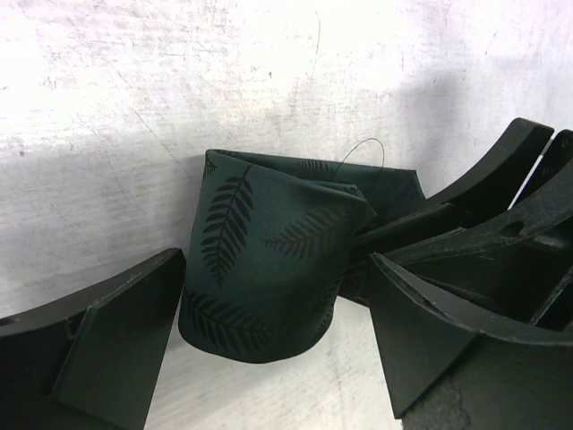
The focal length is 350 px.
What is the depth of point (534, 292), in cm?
14.5
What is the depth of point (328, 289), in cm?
13.6
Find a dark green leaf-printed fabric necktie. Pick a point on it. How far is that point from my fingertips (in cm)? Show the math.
Where the fingertips would meet: pixel (272, 259), depth: about 14.9 cm
Dark green leaf-printed fabric necktie: pixel (279, 219), depth: about 12.0 cm
Ahead = object depth - fingertip depth = 12.0 - 14.9 = -2.9 cm
Right of the fingertips: about 0.3 cm
Down from the fingertips: about -1.7 cm
Distance = sqrt(ahead^2 + right^2 + down^2) = sqrt((-2.9)^2 + 0.3^2 + (-1.7)^2) = 3.4 cm
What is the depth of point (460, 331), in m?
0.07
